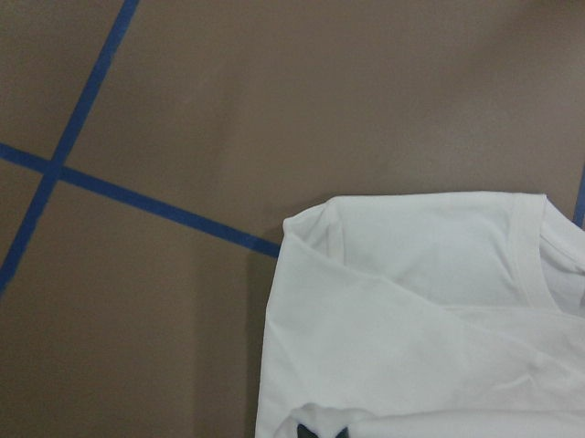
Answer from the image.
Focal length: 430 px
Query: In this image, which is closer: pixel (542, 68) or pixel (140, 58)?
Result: Pixel (140, 58)
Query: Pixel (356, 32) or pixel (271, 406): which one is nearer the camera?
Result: Pixel (271, 406)
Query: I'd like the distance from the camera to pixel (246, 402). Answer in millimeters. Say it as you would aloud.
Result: Two hundred ninety-two millimetres
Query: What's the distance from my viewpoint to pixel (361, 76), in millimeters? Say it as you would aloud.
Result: Three hundred thirty-nine millimetres
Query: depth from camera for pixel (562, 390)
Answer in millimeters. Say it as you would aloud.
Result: Three hundred twenty-seven millimetres
